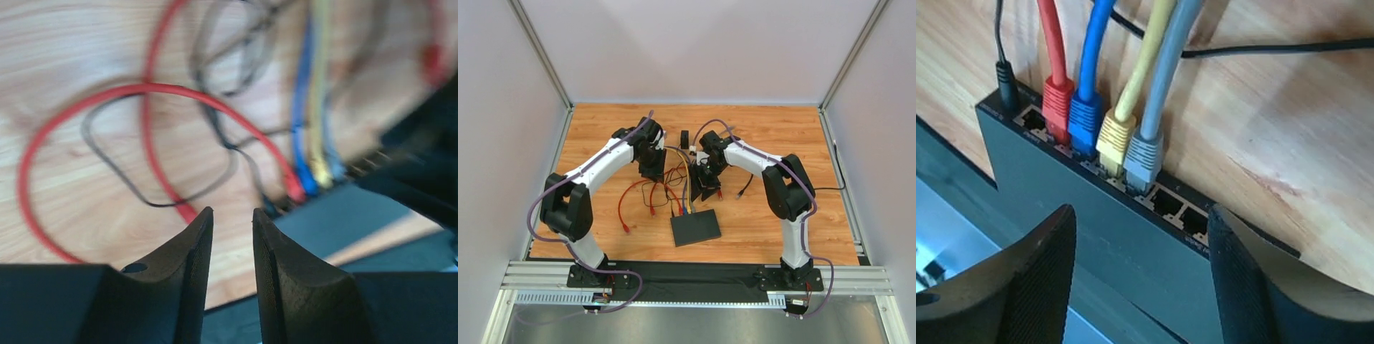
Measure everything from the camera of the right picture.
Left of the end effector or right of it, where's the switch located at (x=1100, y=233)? left
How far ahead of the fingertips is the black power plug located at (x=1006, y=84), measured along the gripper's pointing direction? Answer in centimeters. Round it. 7 cm
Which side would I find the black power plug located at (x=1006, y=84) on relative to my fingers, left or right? left
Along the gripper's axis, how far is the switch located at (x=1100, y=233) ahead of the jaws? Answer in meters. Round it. 0.03 m
